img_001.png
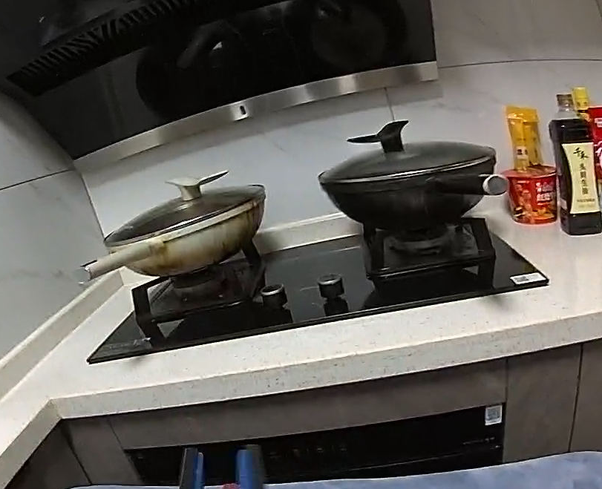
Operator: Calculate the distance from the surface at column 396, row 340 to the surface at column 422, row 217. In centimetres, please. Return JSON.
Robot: {"result_cm": 24.3}
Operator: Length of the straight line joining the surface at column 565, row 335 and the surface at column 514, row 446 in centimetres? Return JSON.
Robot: {"result_cm": 19.4}
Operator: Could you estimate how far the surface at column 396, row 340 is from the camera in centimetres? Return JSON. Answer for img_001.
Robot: {"result_cm": 56.5}
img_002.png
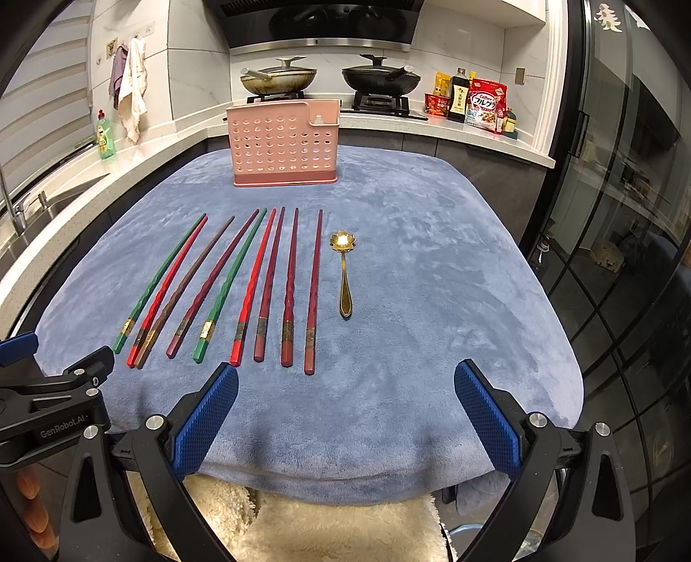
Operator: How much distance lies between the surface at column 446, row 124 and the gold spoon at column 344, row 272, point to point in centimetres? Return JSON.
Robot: {"result_cm": 87.7}
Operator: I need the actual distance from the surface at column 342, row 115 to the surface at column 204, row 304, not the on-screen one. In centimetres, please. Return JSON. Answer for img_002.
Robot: {"result_cm": 77.8}
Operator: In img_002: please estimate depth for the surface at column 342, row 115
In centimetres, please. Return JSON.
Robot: {"result_cm": 73.6}
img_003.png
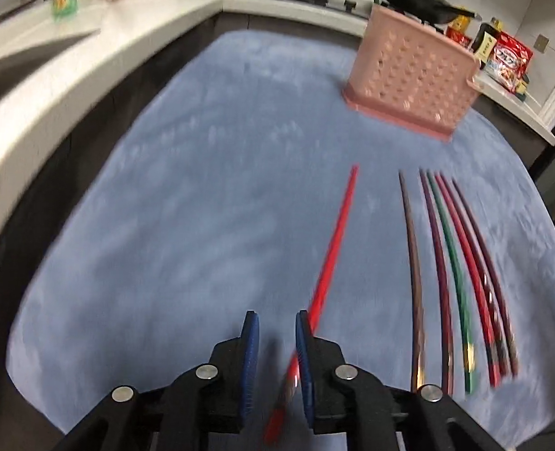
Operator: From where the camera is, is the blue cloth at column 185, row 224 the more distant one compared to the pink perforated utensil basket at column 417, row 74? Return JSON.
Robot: {"result": false}
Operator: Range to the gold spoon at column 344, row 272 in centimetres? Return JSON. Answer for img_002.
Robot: {"result_cm": 27.2}
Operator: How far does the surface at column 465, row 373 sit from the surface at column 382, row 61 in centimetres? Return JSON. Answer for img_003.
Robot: {"result_cm": 34.0}
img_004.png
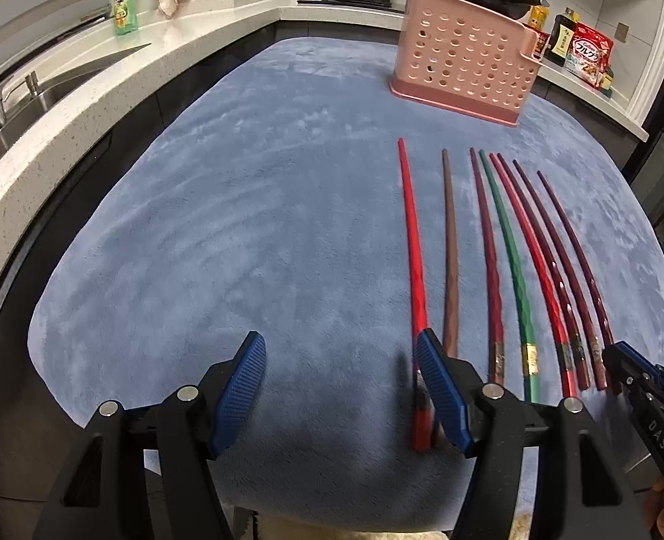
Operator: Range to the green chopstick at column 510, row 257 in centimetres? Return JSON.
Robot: {"result_cm": 18.1}
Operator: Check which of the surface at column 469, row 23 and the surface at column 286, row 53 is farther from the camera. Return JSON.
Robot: {"result": "surface at column 286, row 53"}
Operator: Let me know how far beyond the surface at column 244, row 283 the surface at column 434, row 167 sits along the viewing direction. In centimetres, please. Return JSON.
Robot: {"result_cm": 7.1}
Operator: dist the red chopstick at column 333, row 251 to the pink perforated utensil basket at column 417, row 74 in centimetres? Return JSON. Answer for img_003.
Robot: {"result_cm": 26.6}
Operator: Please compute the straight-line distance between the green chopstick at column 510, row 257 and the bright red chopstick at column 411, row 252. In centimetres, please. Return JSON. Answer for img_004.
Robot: {"result_cm": 7.8}
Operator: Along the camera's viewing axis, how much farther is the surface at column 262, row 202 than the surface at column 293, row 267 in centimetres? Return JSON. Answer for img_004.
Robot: {"result_cm": 2.5}
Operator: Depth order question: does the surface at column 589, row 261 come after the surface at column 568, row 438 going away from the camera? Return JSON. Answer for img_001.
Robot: {"result": true}
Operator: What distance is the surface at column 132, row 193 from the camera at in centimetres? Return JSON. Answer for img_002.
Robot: {"result_cm": 44.0}
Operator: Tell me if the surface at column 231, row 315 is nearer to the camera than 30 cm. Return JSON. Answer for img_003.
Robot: {"result": true}
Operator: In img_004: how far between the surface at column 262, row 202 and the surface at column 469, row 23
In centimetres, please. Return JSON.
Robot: {"result_cm": 29.8}
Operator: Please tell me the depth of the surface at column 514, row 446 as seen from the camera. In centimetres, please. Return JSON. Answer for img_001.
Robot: {"result_cm": 59.1}
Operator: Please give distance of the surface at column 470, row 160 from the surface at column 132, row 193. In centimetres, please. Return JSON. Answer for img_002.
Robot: {"result_cm": 103.7}
